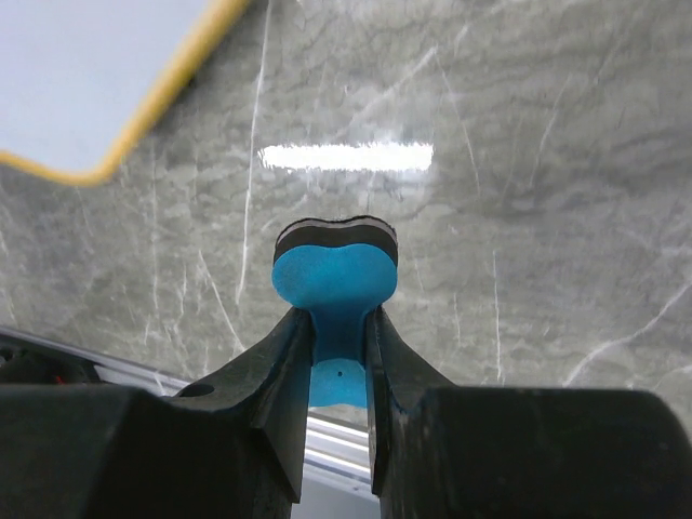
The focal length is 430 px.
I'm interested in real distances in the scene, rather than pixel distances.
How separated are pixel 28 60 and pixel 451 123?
0.20 meters

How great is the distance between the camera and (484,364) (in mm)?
258

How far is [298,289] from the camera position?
12.2 cm

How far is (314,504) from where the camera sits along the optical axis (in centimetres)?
7.3

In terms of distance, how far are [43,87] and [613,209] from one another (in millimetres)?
272

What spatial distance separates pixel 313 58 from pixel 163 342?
0.30m

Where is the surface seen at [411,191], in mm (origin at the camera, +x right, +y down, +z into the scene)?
(29, -34, 221)

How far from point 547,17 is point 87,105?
0.705ft

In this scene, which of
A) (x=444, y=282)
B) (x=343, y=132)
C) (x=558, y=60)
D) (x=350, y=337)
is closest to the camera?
(x=350, y=337)

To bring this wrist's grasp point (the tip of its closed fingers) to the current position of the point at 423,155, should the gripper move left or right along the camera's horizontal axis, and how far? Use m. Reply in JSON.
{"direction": "right", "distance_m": 0.039}

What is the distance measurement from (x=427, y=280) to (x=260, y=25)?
0.526 ft

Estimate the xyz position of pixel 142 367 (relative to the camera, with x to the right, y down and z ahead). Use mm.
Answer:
(-221, 114, 439)

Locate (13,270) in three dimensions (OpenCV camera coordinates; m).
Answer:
(-0.365, 0.014, 0.449)

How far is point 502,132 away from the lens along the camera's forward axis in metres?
0.19

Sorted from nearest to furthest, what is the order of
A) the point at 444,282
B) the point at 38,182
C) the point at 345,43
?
the point at 345,43, the point at 444,282, the point at 38,182

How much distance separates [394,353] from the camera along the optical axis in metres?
0.10

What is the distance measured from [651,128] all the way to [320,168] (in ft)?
0.50

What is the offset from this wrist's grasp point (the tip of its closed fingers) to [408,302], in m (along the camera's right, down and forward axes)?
(0.038, 0.009, 0.108)

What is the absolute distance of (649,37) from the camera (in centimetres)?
15.4

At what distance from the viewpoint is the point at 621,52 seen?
0.16 m

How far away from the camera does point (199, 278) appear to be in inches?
12.87

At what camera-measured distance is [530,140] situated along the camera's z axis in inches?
7.34

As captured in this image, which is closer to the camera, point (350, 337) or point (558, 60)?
point (350, 337)

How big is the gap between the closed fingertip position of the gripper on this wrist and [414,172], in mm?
97

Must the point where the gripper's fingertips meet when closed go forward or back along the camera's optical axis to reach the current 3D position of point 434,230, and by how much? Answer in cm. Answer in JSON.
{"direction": "forward", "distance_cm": 7.8}

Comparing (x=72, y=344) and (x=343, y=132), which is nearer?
(x=343, y=132)

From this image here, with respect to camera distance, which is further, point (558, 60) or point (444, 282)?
point (444, 282)
